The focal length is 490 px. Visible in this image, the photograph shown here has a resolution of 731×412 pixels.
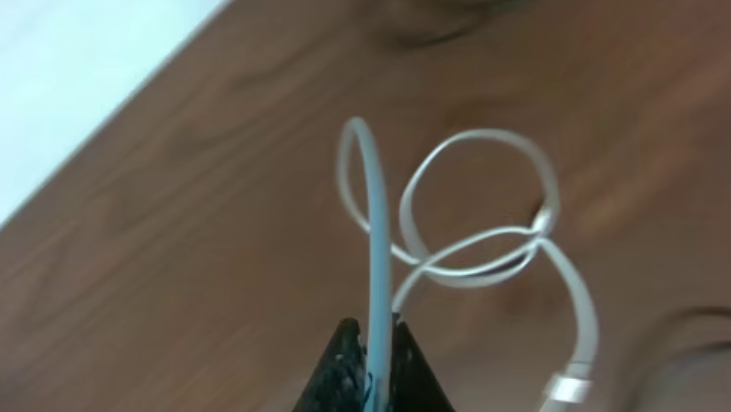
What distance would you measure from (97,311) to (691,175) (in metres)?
0.48

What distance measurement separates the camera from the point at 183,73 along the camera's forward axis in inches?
17.55

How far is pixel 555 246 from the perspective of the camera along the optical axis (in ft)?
1.09

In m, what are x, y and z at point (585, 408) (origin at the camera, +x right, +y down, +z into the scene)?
(0.139, 0.128, 0.314)

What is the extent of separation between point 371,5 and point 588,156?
8.19 inches

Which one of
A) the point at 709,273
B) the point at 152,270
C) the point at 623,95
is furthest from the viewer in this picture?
the point at 152,270

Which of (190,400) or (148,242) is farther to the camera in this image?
(148,242)

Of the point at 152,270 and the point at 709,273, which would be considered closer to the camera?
the point at 709,273

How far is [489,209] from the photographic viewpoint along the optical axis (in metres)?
0.35

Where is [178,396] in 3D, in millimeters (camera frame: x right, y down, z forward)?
(-153, 155, 400)

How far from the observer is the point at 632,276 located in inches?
12.45

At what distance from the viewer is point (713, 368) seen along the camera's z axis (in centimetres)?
29.7

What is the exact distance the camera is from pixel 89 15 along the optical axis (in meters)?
0.37

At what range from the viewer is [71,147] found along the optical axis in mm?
463

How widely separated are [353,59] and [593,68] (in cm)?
18.0

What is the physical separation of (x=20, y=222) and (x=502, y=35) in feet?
1.58

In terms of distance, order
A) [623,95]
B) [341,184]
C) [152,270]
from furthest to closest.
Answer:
[152,270] > [341,184] > [623,95]

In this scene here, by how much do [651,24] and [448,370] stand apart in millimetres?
276

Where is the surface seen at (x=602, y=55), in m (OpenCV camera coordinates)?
(0.166, -0.106, 0.340)

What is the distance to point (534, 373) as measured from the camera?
12.83 inches

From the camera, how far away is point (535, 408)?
32.3 centimetres

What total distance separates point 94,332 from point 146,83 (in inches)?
9.15

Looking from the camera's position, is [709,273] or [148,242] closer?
[709,273]
